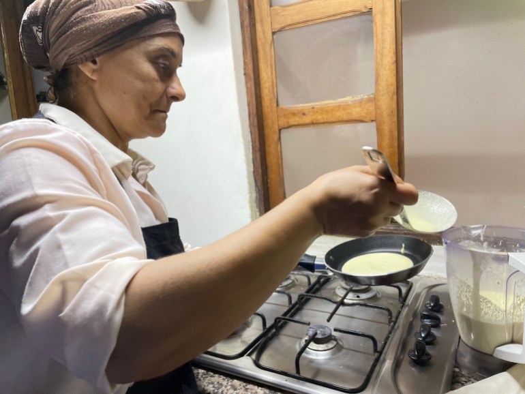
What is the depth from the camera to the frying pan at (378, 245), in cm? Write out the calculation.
Edge pixels: (324, 260), (431, 256)
Physical size across the view ≈ 30.9 cm
Size in pixels = sqrt((431 - 324)^2 + (260 - 256)^2) = 107 px
Focal length ≈ 370 px
Distance = focal length * physical size / size in pixels = 370 * 30.9 / 107 = 106.9 cm
